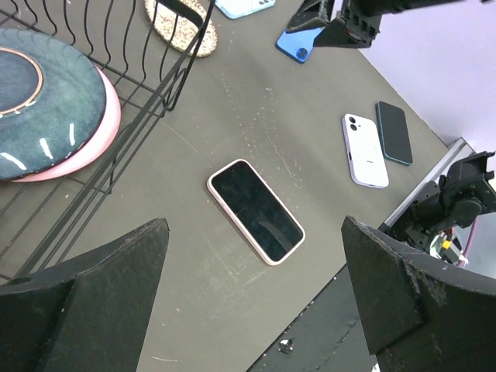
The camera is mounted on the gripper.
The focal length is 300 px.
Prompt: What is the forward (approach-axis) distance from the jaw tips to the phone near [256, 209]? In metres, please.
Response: That'd be 0.167 metres.

